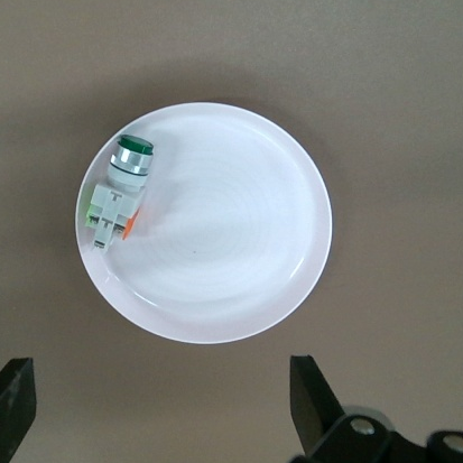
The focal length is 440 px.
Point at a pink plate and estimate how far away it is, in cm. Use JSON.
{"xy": [222, 261], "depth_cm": 33.5}
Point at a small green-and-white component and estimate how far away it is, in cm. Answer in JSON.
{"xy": [119, 188], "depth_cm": 29.2}
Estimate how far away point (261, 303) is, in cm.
33.9
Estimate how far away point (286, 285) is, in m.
0.332
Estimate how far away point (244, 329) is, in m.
0.338
